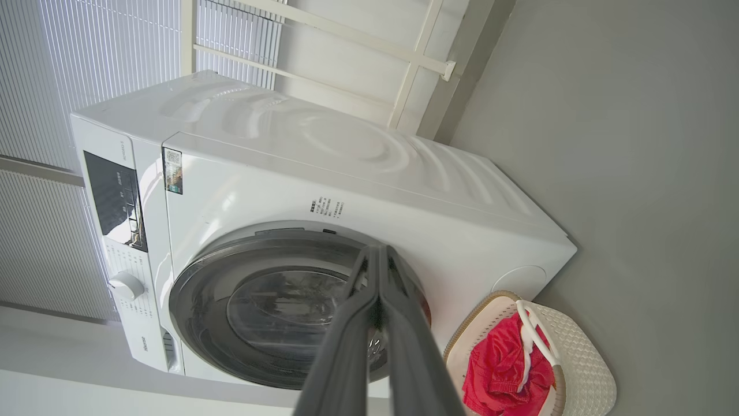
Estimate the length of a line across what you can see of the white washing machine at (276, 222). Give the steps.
Physical size ≈ 96.4 cm
Edges: (107, 270), (490, 162)
Size in pixels = √((490 - 107)² + (270 - 162)²) = 398 px
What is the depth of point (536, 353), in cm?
51.3
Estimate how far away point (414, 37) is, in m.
1.172
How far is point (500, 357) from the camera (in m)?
0.533
